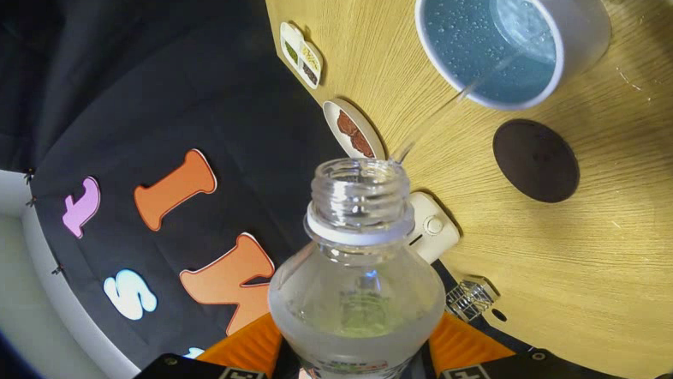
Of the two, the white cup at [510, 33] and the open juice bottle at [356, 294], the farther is the white cup.
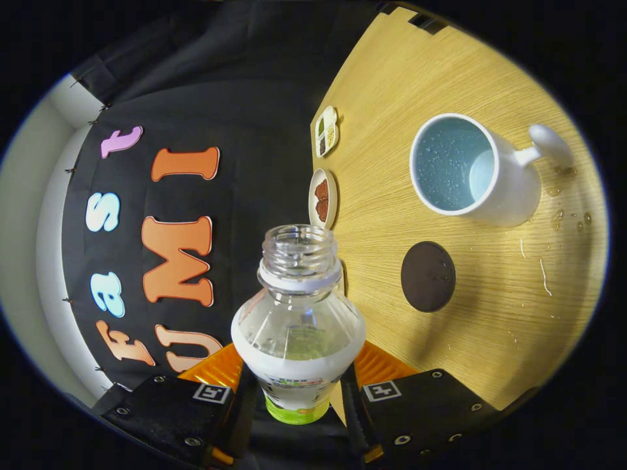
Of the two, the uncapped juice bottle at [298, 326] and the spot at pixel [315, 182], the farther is the spot at pixel [315, 182].
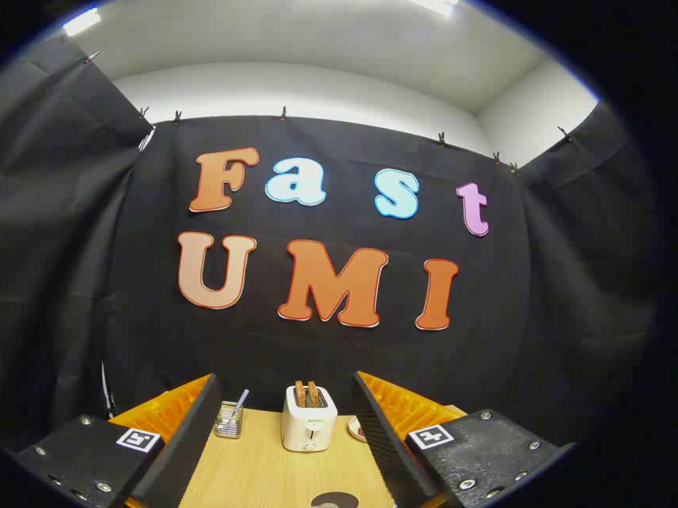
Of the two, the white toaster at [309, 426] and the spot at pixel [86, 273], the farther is the spot at pixel [86, 273].
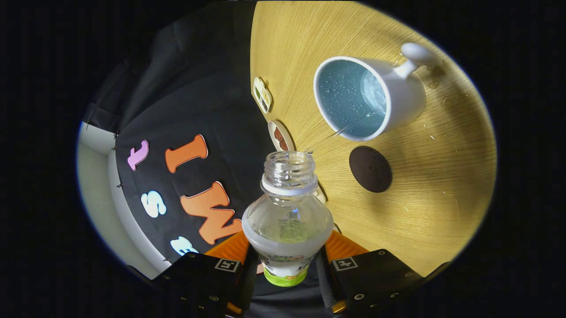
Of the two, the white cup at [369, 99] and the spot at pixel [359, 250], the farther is the white cup at [369, 99].
